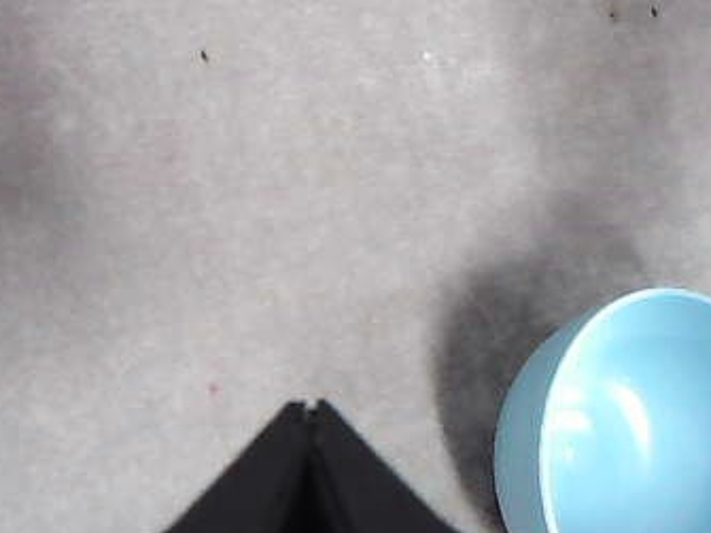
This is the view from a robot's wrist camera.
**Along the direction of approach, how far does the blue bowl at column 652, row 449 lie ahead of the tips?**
About 216 mm.

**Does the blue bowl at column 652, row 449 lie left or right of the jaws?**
Right!

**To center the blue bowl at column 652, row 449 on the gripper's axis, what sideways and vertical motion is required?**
132 mm right and 135 mm down.

